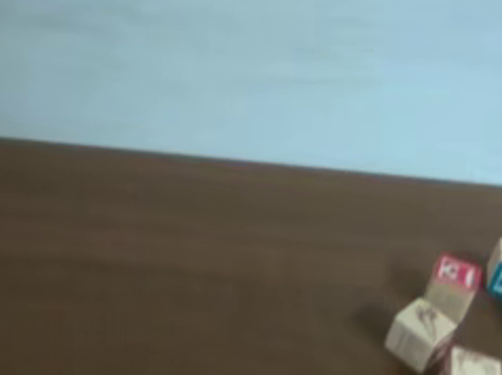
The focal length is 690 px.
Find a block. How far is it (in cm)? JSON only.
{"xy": [420, 329], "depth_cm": 44.0}
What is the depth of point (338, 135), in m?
0.619
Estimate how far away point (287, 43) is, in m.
0.568
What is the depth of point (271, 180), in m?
0.614
